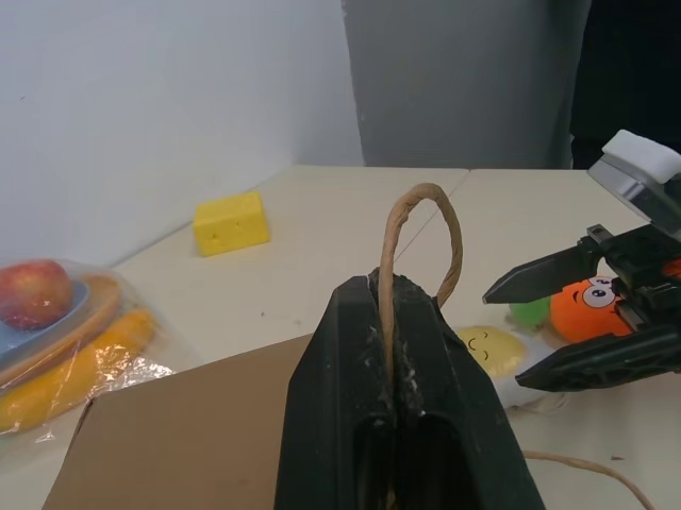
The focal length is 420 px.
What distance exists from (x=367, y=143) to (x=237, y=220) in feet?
1.96

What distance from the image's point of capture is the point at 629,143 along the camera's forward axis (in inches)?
6.96

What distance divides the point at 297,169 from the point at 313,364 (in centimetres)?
83.1

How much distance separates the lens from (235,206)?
1.953ft

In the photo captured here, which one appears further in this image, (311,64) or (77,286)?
(311,64)

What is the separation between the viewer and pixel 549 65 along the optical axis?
2.869 ft

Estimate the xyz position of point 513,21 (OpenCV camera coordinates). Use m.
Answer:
(0.360, -0.486, 0.853)

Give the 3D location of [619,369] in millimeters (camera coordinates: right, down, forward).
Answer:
(128, 52, 189)

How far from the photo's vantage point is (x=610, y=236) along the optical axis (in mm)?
243

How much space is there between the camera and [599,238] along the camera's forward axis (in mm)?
245

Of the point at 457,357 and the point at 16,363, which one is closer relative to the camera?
the point at 457,357

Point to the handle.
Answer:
(425,243)

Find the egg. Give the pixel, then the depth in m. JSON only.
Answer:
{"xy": [491, 350], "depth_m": 0.273}

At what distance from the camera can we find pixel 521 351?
26.9 cm

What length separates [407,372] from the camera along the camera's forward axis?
6.2 cm

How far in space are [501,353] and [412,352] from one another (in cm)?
23.1

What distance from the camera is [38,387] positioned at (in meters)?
0.34

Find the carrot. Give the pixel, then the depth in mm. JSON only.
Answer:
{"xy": [586, 311], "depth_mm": 287}

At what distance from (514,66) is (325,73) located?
15.96 inches

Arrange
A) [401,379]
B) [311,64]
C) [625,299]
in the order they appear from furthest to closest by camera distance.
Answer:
[311,64] → [625,299] → [401,379]
